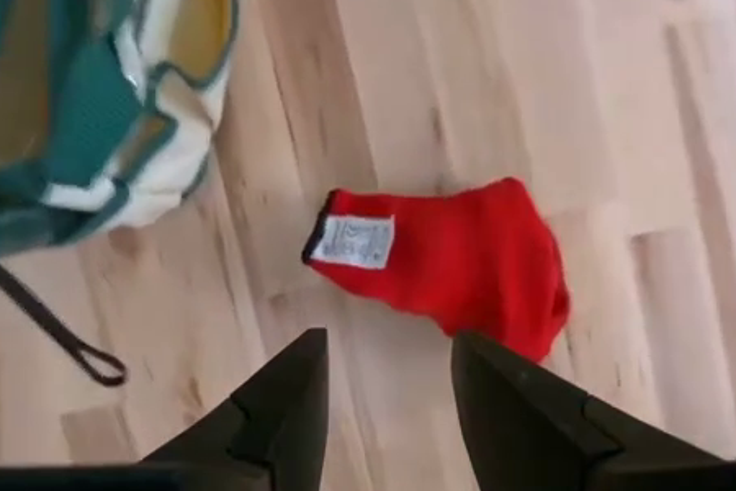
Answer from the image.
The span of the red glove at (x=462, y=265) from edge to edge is 7.3 cm.
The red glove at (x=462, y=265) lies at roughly 25.1 cm from the camera.
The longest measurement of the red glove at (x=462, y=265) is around 13.3 cm.
